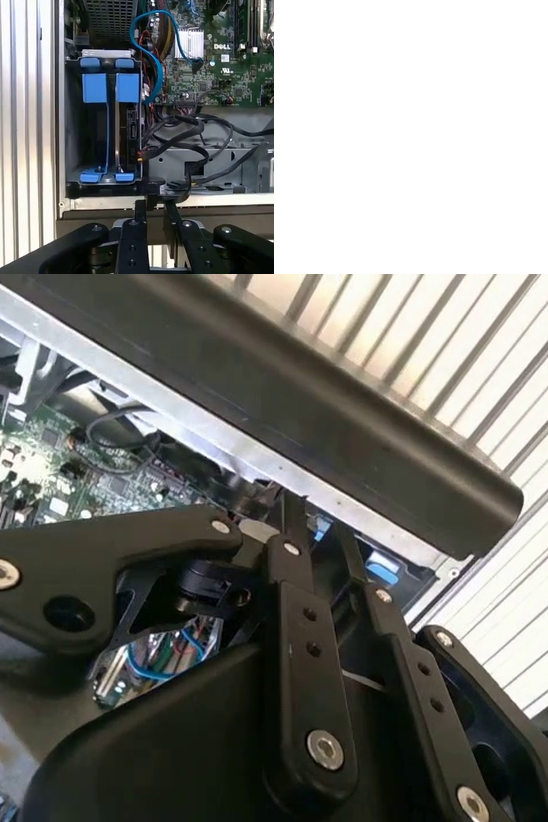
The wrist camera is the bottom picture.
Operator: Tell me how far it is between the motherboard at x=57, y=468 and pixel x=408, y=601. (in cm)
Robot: It's about 28.9 cm.
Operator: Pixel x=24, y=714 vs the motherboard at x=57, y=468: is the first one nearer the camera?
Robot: yep
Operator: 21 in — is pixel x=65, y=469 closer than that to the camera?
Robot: yep
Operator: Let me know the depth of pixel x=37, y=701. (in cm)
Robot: Roughly 6.7 cm from the viewpoint.
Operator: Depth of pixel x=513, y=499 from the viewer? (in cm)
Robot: 18.2 cm from the camera.
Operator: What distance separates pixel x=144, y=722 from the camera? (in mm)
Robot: 66 mm or so.
